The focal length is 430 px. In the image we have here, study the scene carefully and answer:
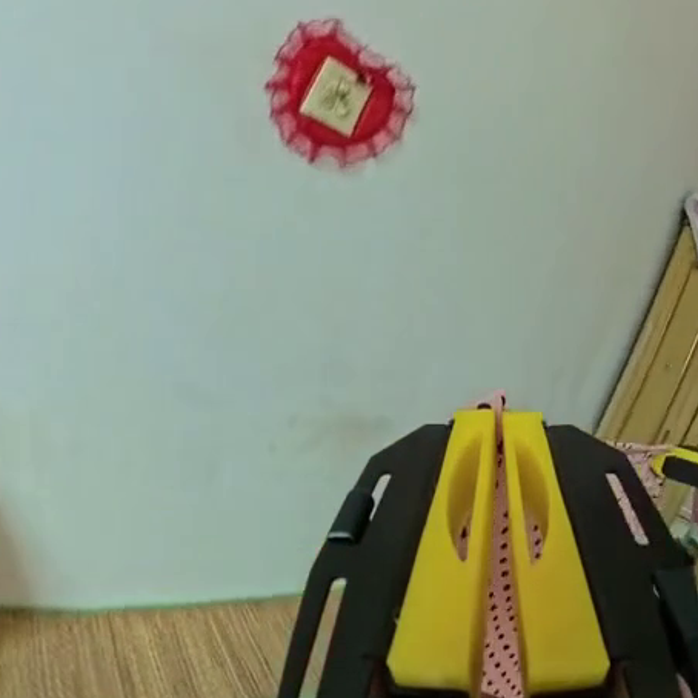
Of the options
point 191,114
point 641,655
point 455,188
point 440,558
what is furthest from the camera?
point 455,188

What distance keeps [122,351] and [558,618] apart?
0.78 metres

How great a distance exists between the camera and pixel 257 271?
78.9cm

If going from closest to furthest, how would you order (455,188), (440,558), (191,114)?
1. (440,558)
2. (191,114)
3. (455,188)

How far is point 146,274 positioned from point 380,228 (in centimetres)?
44.4

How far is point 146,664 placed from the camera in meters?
0.67

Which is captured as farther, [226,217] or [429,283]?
[429,283]

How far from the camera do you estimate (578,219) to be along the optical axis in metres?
1.15

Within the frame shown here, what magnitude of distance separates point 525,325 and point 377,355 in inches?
19.24

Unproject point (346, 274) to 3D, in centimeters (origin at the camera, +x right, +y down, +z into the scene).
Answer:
(-0.8, -14.7, 87.5)

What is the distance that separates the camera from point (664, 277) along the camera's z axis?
1468 millimetres

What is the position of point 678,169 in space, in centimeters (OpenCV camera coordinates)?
(121.7, -78.9, 132.1)

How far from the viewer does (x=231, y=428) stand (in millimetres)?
846

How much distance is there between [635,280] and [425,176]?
106.3cm

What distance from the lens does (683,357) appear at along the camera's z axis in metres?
1.35

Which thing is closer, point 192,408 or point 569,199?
point 192,408

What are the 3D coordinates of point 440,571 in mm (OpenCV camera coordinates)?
(15, 40, 70)

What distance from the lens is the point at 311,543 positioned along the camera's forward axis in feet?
3.28

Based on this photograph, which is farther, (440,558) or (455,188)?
(455,188)

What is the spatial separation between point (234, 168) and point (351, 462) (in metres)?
0.66

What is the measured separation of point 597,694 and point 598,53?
1442 millimetres

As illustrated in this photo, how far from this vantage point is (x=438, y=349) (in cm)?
104.9

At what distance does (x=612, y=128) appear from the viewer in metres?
1.09
